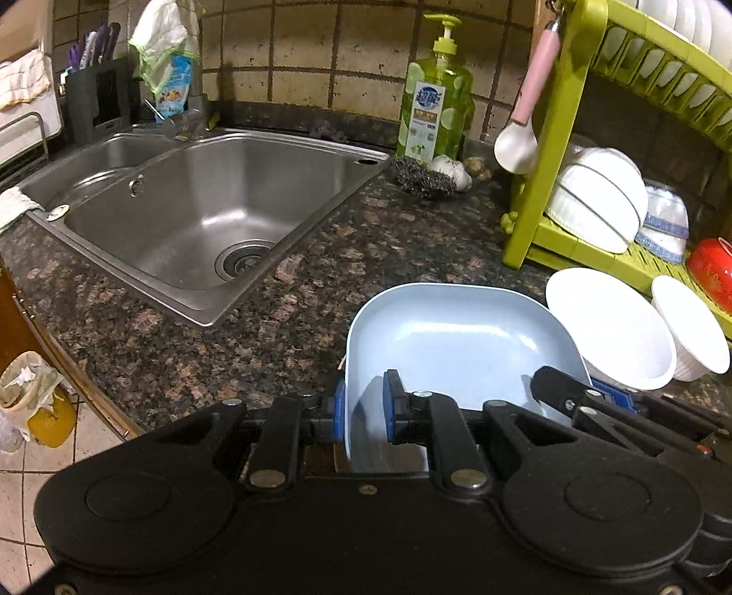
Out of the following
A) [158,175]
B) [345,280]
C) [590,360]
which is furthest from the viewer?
[158,175]

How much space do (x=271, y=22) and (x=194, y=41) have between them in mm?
181

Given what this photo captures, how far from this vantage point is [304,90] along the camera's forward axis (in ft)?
1.933

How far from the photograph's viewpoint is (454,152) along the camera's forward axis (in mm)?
499

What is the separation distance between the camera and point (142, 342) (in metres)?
0.216

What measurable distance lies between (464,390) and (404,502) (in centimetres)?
13.0

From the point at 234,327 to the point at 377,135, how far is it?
48.5cm

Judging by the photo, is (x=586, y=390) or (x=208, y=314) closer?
(x=586, y=390)

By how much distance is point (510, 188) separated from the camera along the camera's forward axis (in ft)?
1.665

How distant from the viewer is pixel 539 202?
0.283m

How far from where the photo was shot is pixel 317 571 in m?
0.038

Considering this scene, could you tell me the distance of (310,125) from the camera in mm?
612

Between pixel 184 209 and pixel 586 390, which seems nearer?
pixel 586 390

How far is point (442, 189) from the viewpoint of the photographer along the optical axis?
41.1 centimetres

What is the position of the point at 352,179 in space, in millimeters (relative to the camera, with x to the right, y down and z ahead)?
(-29, -195, 541)

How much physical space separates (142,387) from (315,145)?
517 millimetres

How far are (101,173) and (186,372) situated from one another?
790mm

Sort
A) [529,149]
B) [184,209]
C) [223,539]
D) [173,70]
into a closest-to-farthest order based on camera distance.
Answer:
[223,539] → [529,149] → [173,70] → [184,209]

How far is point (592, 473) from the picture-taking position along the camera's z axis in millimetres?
52

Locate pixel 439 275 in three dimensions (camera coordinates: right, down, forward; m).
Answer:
(0.065, -0.021, 0.315)

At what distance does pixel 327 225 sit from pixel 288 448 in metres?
0.312

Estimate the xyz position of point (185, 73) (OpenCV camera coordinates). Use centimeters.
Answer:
(-35.8, -43.7, 48.5)

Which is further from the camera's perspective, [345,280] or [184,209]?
[184,209]
